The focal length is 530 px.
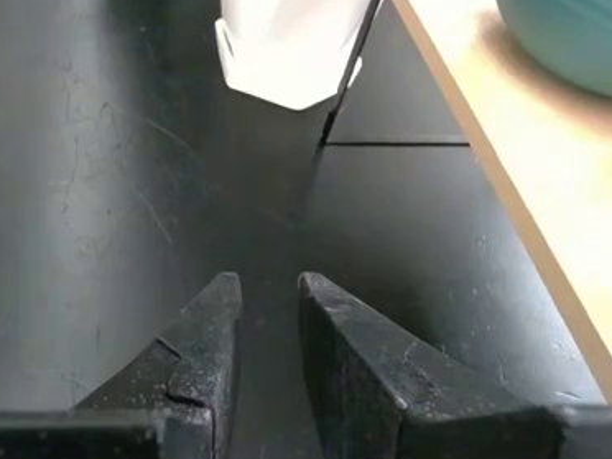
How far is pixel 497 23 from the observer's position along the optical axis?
0.312 metres

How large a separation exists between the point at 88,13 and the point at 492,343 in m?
0.442

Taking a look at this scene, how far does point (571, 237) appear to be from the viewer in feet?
0.709

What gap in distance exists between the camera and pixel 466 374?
0.071 meters

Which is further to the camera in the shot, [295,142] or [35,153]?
[295,142]

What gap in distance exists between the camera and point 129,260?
0.332 m

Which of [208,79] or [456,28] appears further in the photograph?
[208,79]

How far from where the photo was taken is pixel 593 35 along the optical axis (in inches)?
9.53

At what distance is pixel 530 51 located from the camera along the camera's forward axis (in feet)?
0.905

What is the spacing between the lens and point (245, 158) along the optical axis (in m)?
0.411

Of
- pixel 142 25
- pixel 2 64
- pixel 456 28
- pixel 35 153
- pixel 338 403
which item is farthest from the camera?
pixel 142 25

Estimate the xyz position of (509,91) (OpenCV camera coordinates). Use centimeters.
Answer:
(9.6, -6.7, 27.1)

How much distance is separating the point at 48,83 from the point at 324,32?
22.6cm

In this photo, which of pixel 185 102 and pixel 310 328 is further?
pixel 185 102

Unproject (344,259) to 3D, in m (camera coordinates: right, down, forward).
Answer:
(0.025, 0.020, 0.374)

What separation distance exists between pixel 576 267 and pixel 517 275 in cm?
20.2

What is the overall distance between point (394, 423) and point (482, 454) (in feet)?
0.058

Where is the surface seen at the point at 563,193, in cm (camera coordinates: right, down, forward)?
(10.3, -1.5, 23.2)

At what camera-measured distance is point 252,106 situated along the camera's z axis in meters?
0.450

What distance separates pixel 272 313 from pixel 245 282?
2.7 cm

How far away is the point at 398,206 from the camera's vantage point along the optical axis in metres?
0.417

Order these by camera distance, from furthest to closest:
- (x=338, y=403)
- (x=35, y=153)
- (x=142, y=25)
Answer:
1. (x=142, y=25)
2. (x=35, y=153)
3. (x=338, y=403)
